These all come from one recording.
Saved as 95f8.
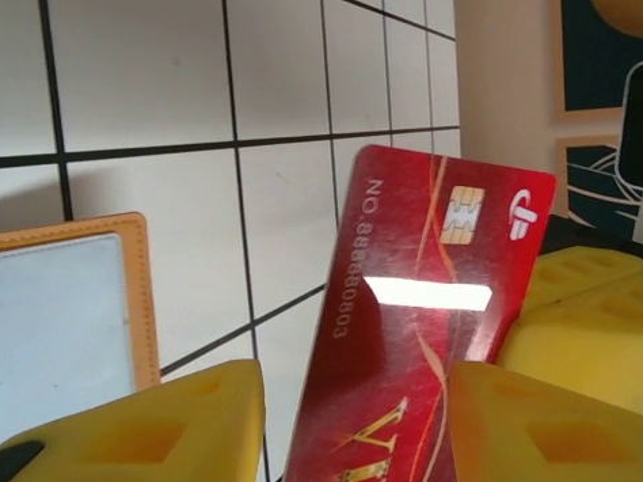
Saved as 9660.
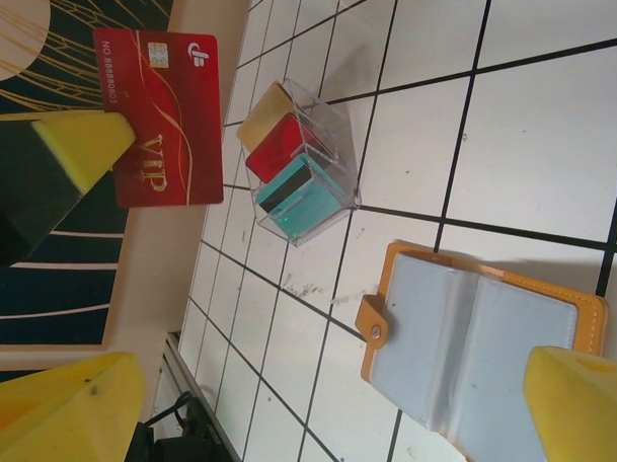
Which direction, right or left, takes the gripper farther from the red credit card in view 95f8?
Left
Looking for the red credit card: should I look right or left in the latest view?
Left
